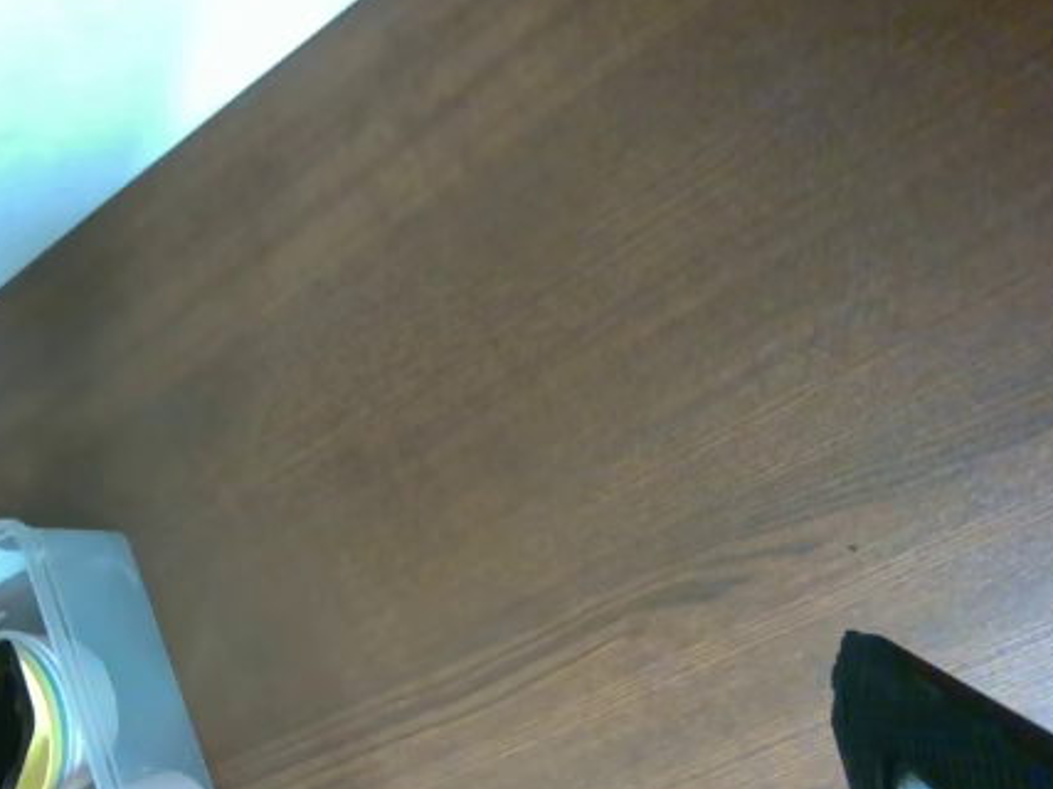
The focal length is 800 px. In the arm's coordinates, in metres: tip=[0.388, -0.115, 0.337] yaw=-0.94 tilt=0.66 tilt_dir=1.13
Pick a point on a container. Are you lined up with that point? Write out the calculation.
Container: at (92, 652)
Spot straight below the gripper: (649, 546)
Error right in the picture ≈ -0.292 m
Error up in the picture ≈ -0.061 m
Picture right, in the arm's axes = (cos(yaw), sin(yaw)) = (cos(-0.94), sin(-0.94)) = (0.590, -0.808)
Picture up, in the arm's axes = (-sin(yaw), cos(yaw)) = (0.808, 0.590)
Move = error right × picture right + error up × picture up = -0.292 × (0.590, -0.808) + (-0.061) × (0.808, 0.590) = (-0.222, 0.200) m
Goal = tip + move = (0.388, -0.115) + (-0.222, 0.200) = (0.166, 0.085) m
Length of the move = √((-0.222)² + 0.200²) = 0.299 m
Lined up (within 0.02 m)? 0.299 ≥ 0.02, so no
